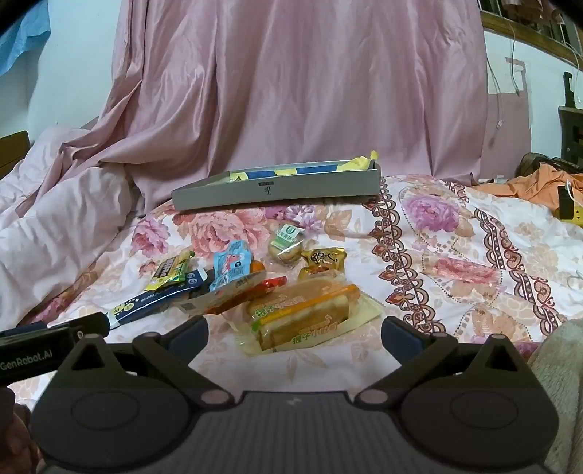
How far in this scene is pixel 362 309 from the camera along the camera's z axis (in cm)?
26.3

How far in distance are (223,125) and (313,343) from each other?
55.4 cm

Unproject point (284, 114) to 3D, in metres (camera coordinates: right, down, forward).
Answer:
(-0.028, -0.361, 0.638)

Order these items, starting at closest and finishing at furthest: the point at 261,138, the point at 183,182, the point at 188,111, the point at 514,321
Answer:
1. the point at 514,321
2. the point at 188,111
3. the point at 183,182
4. the point at 261,138

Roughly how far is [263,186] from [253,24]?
527 mm

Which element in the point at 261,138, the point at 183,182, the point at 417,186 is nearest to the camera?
the point at 417,186

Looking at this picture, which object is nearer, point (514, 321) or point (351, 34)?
point (514, 321)

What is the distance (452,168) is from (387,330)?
0.716 metres

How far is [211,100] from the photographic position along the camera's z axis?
21.63 inches

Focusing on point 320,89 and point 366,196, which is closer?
point 366,196

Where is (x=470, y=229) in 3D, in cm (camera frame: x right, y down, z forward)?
(25.0, -3.4, 32.6)

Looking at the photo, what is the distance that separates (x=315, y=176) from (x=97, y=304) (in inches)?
14.74

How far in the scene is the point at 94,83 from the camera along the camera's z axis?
66.8 cm

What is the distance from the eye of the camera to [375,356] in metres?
0.215

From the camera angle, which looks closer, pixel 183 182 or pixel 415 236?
pixel 415 236

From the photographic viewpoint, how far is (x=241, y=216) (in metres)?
0.423

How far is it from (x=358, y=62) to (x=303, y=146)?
266mm

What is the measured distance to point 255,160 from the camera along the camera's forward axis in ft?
2.265

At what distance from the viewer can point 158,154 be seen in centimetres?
51.5

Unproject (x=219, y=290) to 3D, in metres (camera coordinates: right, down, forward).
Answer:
(-0.068, 0.034, 0.233)

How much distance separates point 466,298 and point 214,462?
302mm

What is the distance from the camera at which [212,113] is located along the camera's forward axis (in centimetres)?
56.6

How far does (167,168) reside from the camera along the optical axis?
0.571 meters
